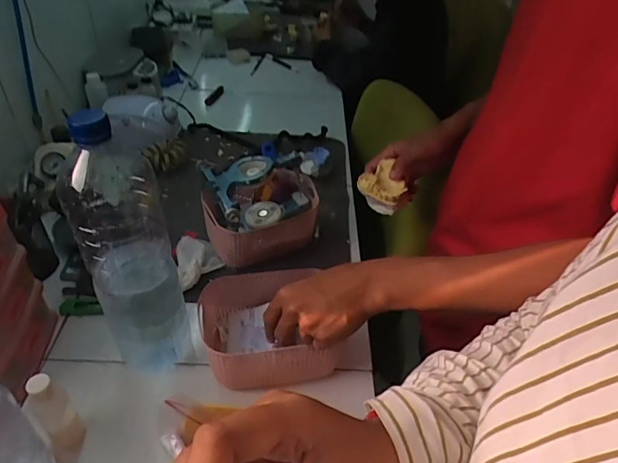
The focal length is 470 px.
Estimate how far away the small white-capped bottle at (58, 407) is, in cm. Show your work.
Edge pixels: (32, 376), (78, 450)
True size ≈ 8.7 cm
Apparent size = √((78 − 32)² + (450 − 376)²) = 87 px
Depth = focal length × true size / apparent size = 470 × 8.7 / 87 = 47.0 cm
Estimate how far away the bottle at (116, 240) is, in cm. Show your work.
Edge pixels: (77, 113), (176, 363)
True size ≈ 27.8 cm
Apparent size = √((176 − 77)² + (363 − 113)²) = 269 px
Depth = focal length × true size / apparent size = 470 × 27.8 / 269 = 48.6 cm
